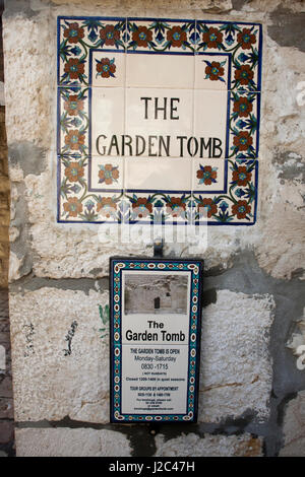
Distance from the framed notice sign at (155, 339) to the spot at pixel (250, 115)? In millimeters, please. I get 542 millimeters.
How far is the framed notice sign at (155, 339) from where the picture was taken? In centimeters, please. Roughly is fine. About 111 centimeters.
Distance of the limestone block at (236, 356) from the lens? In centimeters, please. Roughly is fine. About 114 centimeters.
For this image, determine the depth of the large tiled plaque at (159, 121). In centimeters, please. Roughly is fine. Looks like 109 centimeters.
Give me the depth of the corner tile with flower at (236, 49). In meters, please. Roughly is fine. Its depth is about 1.08 meters.
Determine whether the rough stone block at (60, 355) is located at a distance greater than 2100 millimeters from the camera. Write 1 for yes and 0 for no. 0
